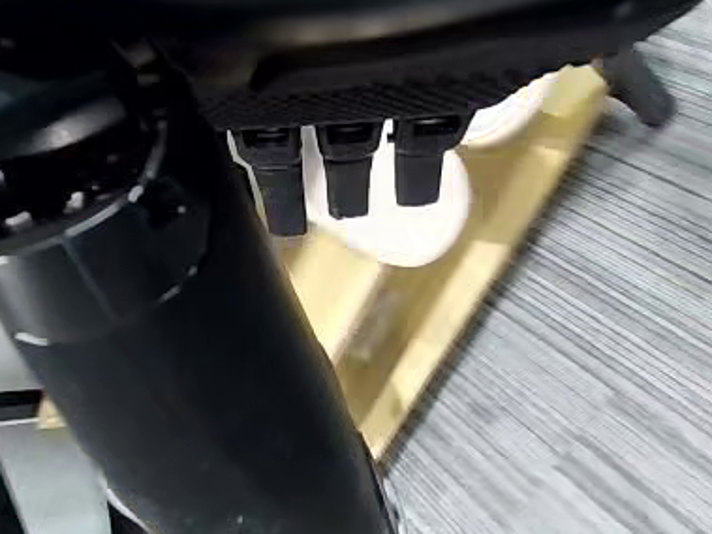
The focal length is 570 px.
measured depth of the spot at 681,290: 59.9 centimetres.
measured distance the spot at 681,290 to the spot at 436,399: 29.2 centimetres.
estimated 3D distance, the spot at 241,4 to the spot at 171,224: 2.5 centimetres.
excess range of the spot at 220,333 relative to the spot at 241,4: 2.2 centimetres.
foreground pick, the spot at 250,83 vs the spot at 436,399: The spot at 250,83.
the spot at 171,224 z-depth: 6.1 centimetres.
